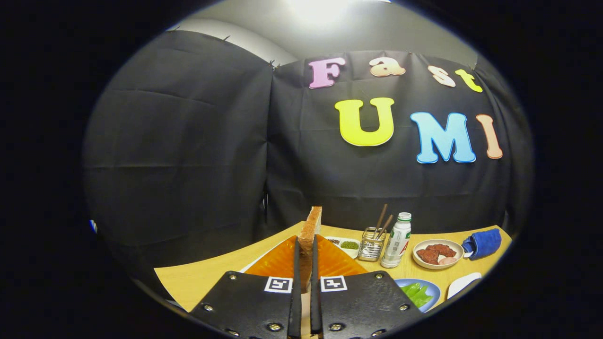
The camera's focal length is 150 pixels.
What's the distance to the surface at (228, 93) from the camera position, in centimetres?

65.6

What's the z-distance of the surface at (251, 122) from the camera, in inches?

32.3

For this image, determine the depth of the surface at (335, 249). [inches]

4.2

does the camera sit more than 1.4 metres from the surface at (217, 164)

nope

